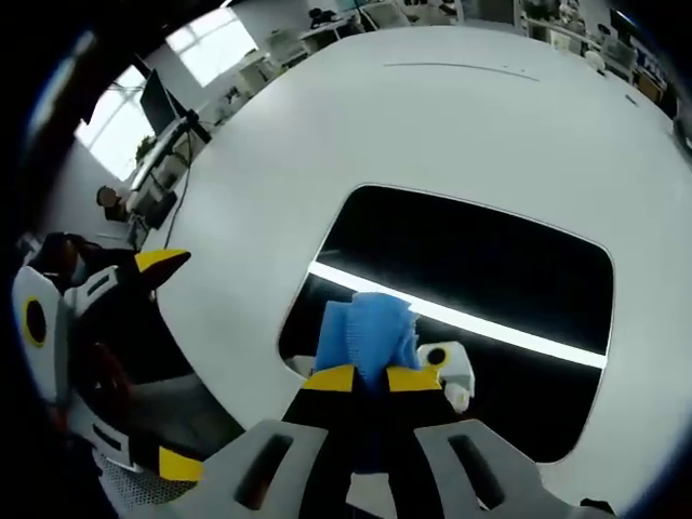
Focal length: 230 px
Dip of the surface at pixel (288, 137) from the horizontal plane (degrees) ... 0
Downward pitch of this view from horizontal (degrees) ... 56
